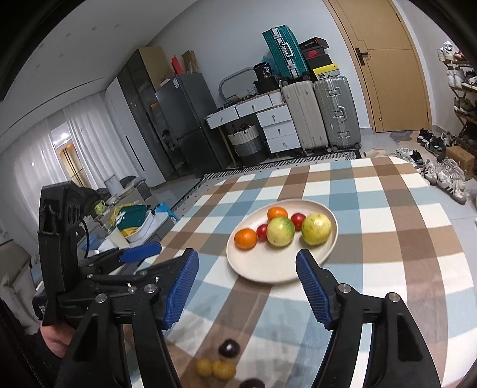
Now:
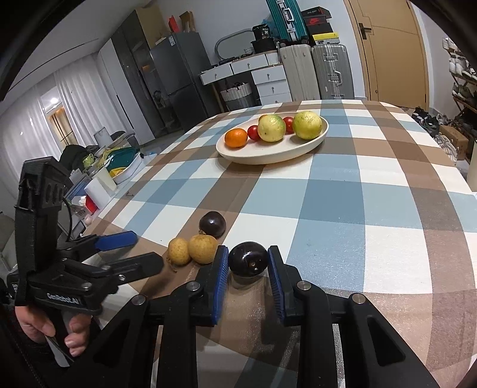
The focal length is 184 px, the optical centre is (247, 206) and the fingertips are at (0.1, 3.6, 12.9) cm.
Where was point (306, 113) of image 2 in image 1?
[316, 220]
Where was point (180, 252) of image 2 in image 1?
[205, 374]
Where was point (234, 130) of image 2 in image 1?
[243, 232]
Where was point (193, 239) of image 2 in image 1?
[216, 367]
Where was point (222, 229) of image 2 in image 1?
[237, 353]
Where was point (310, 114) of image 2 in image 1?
[319, 220]
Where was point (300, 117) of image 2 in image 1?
[309, 226]
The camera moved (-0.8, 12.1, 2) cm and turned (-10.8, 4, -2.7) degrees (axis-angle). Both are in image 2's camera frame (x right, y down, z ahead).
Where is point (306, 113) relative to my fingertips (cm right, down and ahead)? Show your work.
Same point in image 1: (316, 220)
Lens distortion: too large to triangulate
Depth by eye ≈ 25.1 cm
Right of the camera ≈ 9.4 cm
Down from the camera ≈ -14.7 cm
From the fingertips = (right, down, depth) - fingertips = (9.4, -14.7, 25.1) - (0.1, 3.6, 12.9) = (9.3, -18.3, 12.2) cm
Between the fingers? no
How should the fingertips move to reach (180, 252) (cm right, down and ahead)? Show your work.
Same point in image 1: (205, 374)
Lens distortion: too large to triangulate
Depth by eye ≈ 15.7 cm
Right of the camera ≈ -6.1 cm
Down from the camera ≈ 4.2 cm
From the fingertips = (right, down, depth) - fingertips = (-6.1, 4.2, 15.7) - (0.1, 3.6, 12.9) = (-6.2, 0.6, 2.8) cm
Between the fingers? no
